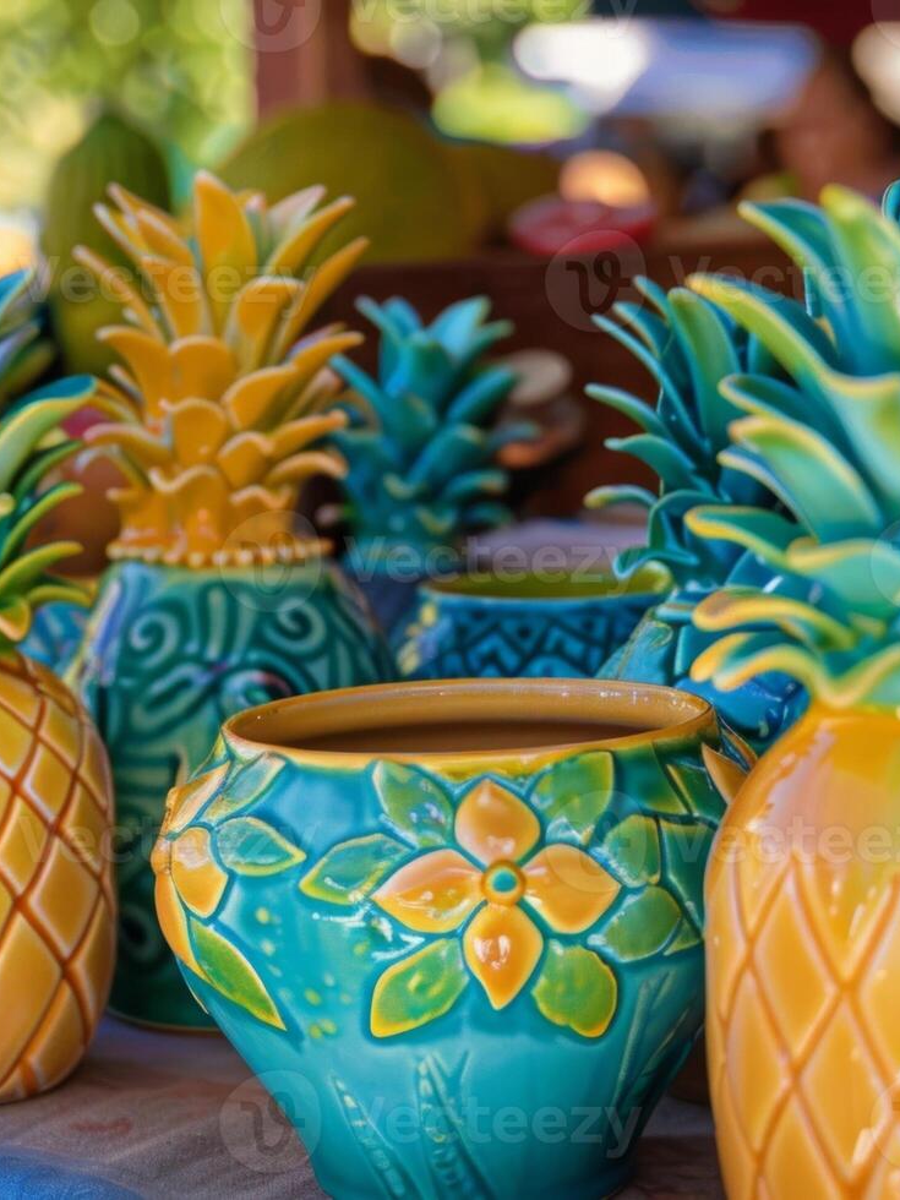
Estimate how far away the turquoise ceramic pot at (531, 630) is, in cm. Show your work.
Opposite edges: (405, 626), (639, 623)
True span ≈ 12.7 cm
Apparent span = √((639 - 405)² + (626 - 623)²) = 234 px
Focal length ≈ 1790 px
Depth = focal length × true span / apparent span = 1790 × 12.7 / 234 = 97.1 cm
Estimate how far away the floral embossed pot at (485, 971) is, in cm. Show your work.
Opposite edges: (155, 916), (704, 916)
True span ≈ 20.2 cm
Apparent span = 704 - 155 = 549 px
Depth = focal length × true span / apparent span = 1790 × 20.2 / 549 = 65.9 cm
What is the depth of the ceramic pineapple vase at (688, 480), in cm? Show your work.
Opposite edges: (700, 296), (742, 738)
True span ≈ 20.2 cm
Apparent span = √((742 - 700)² + (738 - 296)²) = 444 px
Depth = focal length × true span / apparent span = 1790 × 20.2 / 444 = 81.4 cm
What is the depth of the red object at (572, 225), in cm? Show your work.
Opposite edges: (508, 225), (654, 225)
True span ≈ 14.0 cm
Apparent span = 654 - 508 = 146 px
Depth = focal length × true span / apparent span = 1790 × 14.0 / 146 = 171.6 cm
